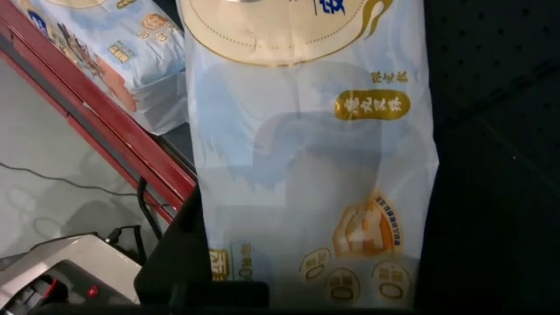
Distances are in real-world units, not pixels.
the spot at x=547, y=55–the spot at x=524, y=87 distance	38 millimetres
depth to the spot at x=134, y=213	1105 millimetres
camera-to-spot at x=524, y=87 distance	325 millimetres
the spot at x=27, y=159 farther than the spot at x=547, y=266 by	731 millimetres
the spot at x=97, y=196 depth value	1115 millimetres
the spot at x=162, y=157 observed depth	313 millimetres
